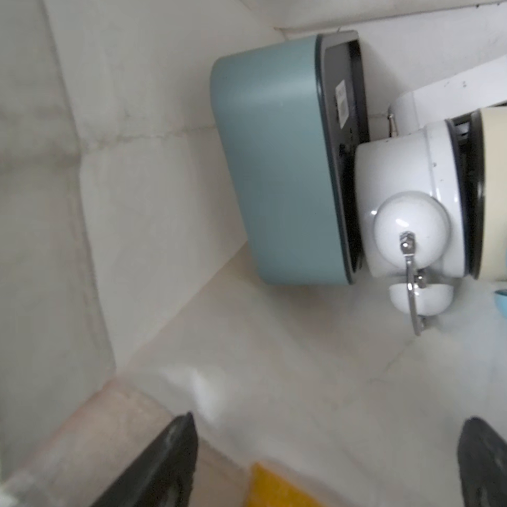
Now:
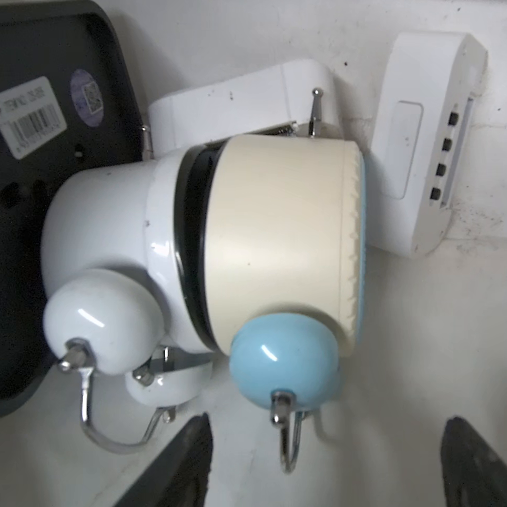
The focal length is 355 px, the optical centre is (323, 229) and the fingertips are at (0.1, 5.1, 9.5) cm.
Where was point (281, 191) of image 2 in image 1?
out of view
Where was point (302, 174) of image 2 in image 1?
out of view
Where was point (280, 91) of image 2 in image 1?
out of view
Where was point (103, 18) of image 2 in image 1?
[359, 44]
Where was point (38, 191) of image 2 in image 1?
[347, 152]
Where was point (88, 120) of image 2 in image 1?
[352, 113]
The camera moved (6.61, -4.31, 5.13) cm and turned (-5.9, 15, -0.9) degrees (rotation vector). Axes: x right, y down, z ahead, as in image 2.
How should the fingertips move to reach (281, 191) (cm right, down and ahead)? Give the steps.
In image 1: out of view, so can't triangulate
Depth by eye ~ 11.6 cm
Right of the camera = (x - centre x) * depth / focal length = (281 - 323) * 11.6 / 355 = -1.4 cm
Down from the camera = (y - centre y) * depth / focal length = (191 - 229) * 11.6 / 355 = -1.2 cm
From the fingertips = (right, down, depth) - fingertips = (-1.4, -1.2, 11.6) - (0.1, 5.1, 9.5) = (-1.5, -6.3, 2.1) cm
Would closing now pinch that exact spot? no
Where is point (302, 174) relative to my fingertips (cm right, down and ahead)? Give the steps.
In image 1: out of view, so can't triangulate
Depth by eye ~ 11.9 cm
Right of the camera = (x - centre x) * depth / focal length = (302 - 323) * 11.9 / 355 = -0.7 cm
Down from the camera = (y - centre y) * depth / focal length = (174 - 229) * 11.9 / 355 = -1.8 cm
From the fingertips = (right, down, depth) - fingertips = (-0.7, -1.8, 11.9) - (0.1, 5.1, 9.5) = (-0.8, -6.9, 2.4) cm
Would closing now pinch that exact spot? no
